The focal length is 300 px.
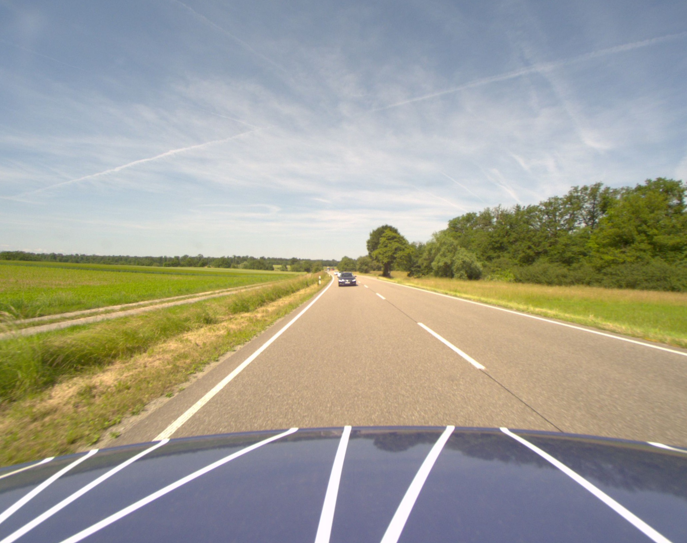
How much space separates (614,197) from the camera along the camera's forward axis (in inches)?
2347

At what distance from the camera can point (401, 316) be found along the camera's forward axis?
10696mm

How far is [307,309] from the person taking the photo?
1373 centimetres

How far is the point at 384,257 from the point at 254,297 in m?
56.8

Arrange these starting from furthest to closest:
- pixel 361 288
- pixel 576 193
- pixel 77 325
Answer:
pixel 576 193
pixel 361 288
pixel 77 325

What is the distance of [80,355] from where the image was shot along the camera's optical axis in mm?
5398

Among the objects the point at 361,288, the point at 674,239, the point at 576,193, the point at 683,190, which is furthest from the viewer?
the point at 576,193

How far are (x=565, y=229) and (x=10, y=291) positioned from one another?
293 ft

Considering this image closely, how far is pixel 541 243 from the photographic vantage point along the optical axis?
246 ft

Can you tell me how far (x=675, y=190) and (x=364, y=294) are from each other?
67.5 meters

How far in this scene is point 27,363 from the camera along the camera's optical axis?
4316 millimetres

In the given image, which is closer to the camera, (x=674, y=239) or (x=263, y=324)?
(x=263, y=324)

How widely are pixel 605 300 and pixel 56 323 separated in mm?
34348

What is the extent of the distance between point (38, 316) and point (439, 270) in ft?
229

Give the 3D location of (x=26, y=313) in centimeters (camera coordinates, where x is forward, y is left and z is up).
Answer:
(1098, 1124, -150)

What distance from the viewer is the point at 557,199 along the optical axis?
7262 centimetres

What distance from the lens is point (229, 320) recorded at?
35.6 ft

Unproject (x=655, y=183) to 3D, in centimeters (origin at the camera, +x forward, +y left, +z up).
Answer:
(5394, -5632, 1578)

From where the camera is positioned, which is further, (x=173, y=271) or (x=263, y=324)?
(x=173, y=271)

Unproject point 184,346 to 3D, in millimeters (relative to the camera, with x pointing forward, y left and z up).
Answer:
(7163, 3707, -1765)

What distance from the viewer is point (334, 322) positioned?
10037 mm

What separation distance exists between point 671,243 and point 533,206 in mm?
34262

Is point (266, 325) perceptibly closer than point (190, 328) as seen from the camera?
No
